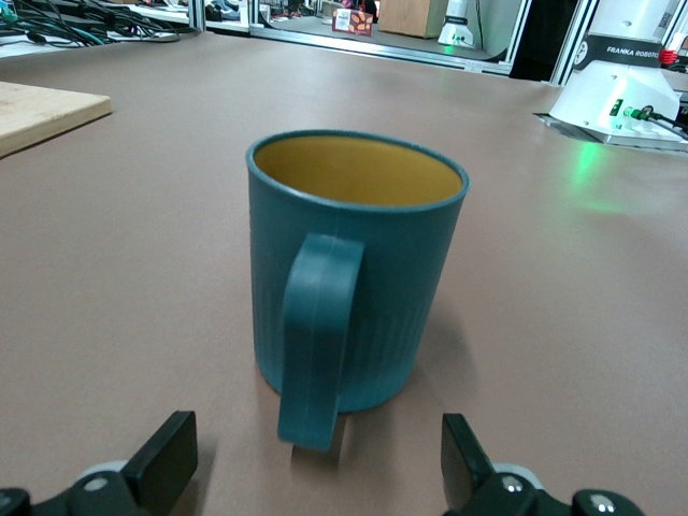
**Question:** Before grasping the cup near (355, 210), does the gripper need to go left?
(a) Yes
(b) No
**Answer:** b

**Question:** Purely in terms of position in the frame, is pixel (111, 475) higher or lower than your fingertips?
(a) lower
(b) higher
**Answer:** a

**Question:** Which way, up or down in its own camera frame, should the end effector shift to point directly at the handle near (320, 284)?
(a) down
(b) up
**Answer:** b

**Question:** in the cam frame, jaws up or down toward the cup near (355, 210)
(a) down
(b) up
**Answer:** b

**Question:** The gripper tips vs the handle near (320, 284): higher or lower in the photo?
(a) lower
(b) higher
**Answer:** a

